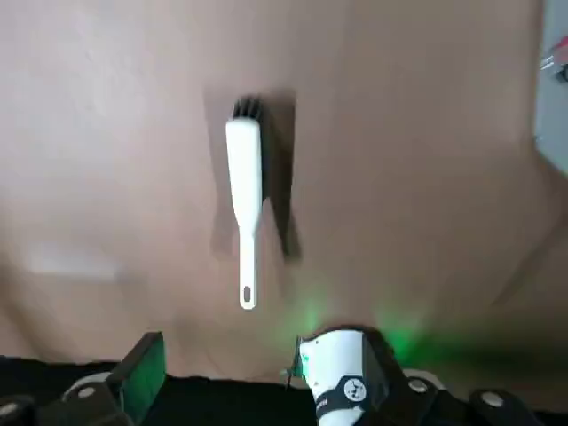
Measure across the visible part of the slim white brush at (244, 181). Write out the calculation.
Actual size ≈ 29.9 cm
Opposite edges: (241, 100), (250, 309)
Size in the image = √((250 − 241)² + (309 − 100)²) = 209 px
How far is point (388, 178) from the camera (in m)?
0.471
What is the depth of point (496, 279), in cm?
56.0
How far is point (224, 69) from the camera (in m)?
0.405
